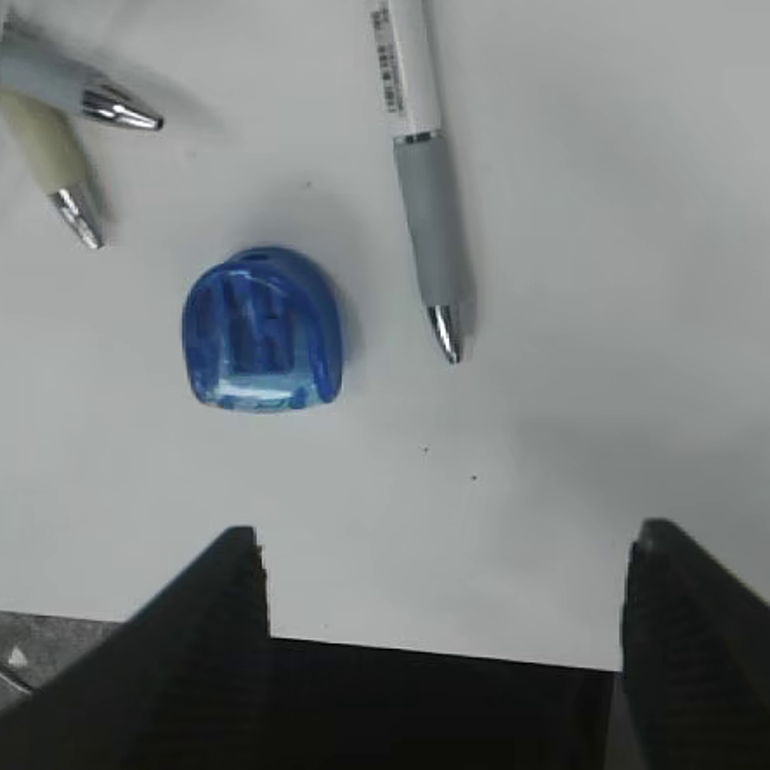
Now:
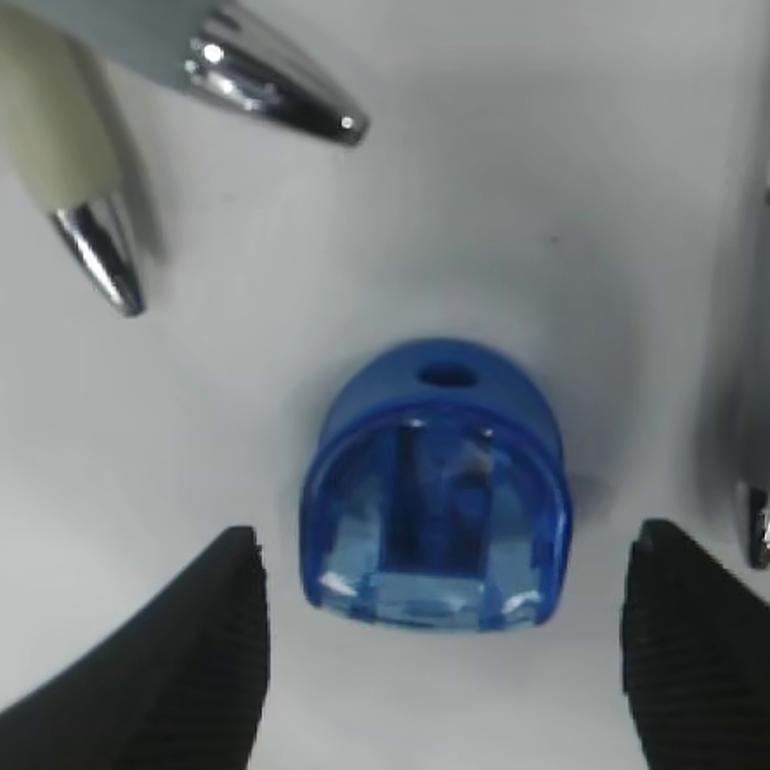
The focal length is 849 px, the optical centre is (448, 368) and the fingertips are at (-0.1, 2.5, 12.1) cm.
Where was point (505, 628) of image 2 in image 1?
[306, 406]
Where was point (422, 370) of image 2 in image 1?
[242, 257]
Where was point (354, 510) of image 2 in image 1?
[212, 342]
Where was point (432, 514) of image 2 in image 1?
[256, 340]
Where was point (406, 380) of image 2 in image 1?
[230, 260]
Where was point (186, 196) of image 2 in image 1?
[120, 182]
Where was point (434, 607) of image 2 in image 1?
[264, 396]
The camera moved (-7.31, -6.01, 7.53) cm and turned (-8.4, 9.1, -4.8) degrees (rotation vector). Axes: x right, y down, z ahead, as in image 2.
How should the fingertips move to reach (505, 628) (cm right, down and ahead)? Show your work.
Match in image 1: (306, 406)
Lens distortion: small
Corrected for the turn = (306, 406) rotated by (8.4, -9.1, 4.8) degrees = (164, 262)
Parallax in y = 262 - 628 = -366 px
Pixels from centre = 262 - 368 = -106 px
Depth = (focal length × move down - pixels from centre × move ahead) / parallax = (849 × (-6.01) - (-106) × 7.53) / (-366) = (-5102.49 - (-798.18)) / (-366) = -4304.31 / (-366) = 11.8 cm
Right of the camera = (x - centre x) × depth / focal length = (505 - 448) × 11.8 / 849 = 0.8 cm
Down from the camera = (y - centre y) × depth / focal length = (628 - 368) × 11.8 / 849 = 3.6 cm
Offset = (right, down, depth) - fingertips = (0.8, 3.6, 11.8) - (-0.1, 2.5, 12.1) = (0.9, 1.1, -0.3) cm
Between the fingers? yes
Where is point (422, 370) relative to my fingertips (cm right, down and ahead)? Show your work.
Match in image 1: (242, 257)
Lens distortion: small
Corrected for the turn = (242, 257) rotated by (8.4, -9.1, 4.8) degrees = (99, 93)
Parallax in x = 99 - 422 = -323 px
Pixels from centre = 99 - 448 = -349 px
Depth = (focal length × move right - pixels from centre × move ahead) / parallax = (849 × (-7.31) - (-349) × 7.53) / (-323) = (-6206.19 - (-2627.97)) / (-323) = -3578.22 / (-323) = 11.1 cm
Right of the camera = (x - centre x) × depth / focal length = (422 - 448) × 11.1 / 849 = -0.3 cm
Down from the camera = (y - centre y) × depth / focal length = (370 - 368) × 11.1 / 849 = 0.0 cm
Offset = (right, down, depth) - fingertips = (-0.3, 0.0, 11.1) - (-0.1, 2.5, 12.1) = (-0.2, -2.5, -1.0) cm
Between the fingers? no
